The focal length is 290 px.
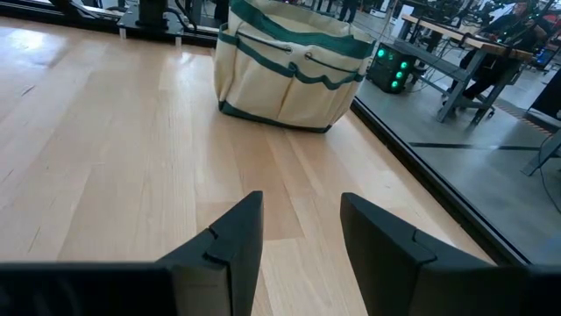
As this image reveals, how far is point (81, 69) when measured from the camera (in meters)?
0.42

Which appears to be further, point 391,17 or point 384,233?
point 391,17

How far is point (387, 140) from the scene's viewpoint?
45.1cm

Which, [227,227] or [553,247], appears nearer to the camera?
[227,227]

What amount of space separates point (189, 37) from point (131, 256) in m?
0.54

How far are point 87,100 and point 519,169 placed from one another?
124.63 inches

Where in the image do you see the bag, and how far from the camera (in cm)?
(289, 65), 33.2 cm

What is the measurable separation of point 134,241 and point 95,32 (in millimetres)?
535

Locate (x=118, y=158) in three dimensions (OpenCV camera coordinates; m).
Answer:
(-0.164, 0.001, 0.291)

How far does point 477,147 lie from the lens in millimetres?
2652

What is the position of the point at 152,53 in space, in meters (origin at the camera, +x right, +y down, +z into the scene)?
(-0.239, -0.202, 0.540)

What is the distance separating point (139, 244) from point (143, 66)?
369 millimetres

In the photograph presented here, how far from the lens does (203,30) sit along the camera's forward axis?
655 millimetres

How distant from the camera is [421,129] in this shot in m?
2.70

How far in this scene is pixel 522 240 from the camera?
5.449 ft

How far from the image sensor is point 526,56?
8.075 feet

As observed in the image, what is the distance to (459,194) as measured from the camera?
360 millimetres
